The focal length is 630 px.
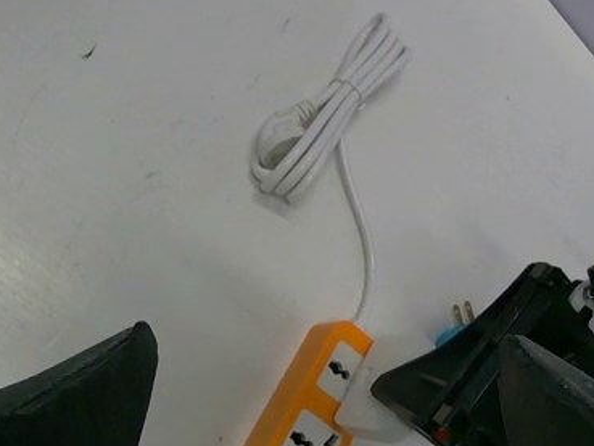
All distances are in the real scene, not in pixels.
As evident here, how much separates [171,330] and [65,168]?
0.11 meters

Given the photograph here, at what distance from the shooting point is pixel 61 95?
0.38m

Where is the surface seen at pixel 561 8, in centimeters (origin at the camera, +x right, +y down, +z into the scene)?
(27.0, -21.9, 63.8)

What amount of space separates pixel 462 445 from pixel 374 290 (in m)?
0.19

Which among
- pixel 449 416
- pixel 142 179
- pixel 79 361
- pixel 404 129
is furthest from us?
pixel 404 129

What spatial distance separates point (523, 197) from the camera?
0.55 meters

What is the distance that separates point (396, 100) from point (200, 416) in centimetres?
28.3

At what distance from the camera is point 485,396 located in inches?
10.34

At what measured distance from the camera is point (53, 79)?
37.9cm

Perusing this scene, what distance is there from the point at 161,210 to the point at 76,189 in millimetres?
49

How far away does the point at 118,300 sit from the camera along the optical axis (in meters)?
0.37

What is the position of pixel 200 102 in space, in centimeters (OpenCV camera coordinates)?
(-6.1, -7.7, 41.9)

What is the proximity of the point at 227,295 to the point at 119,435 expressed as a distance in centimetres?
26.8

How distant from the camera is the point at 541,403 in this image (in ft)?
0.37

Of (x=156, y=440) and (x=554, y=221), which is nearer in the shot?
(x=156, y=440)

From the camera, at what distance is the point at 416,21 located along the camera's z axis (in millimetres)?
532

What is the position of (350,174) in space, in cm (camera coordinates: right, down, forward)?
(3.9, -3.4, 45.9)

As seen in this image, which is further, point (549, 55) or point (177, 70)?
point (549, 55)

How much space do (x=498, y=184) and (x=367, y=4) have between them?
184 mm

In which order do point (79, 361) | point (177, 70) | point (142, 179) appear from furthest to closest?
point (177, 70)
point (142, 179)
point (79, 361)

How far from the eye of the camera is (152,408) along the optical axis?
1.179 feet

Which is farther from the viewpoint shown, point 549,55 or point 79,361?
point 549,55

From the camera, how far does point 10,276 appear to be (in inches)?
13.50
